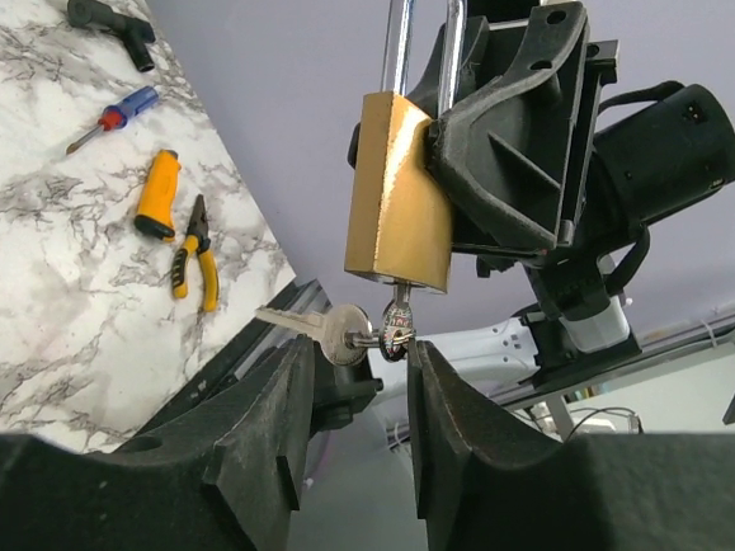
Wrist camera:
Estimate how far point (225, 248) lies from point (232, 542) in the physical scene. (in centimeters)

About 57.8cm, straight-line.

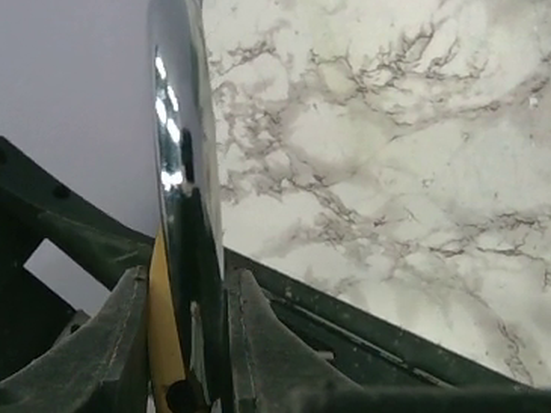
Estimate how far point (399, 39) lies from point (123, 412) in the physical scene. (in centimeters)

About 44.5cm, straight-line.

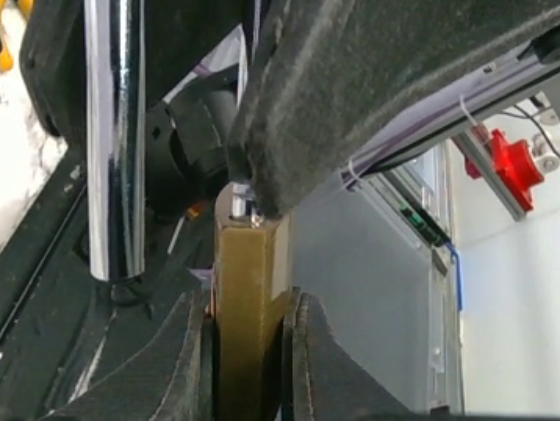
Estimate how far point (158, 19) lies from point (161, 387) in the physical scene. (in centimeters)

About 5.4cm, straight-line.

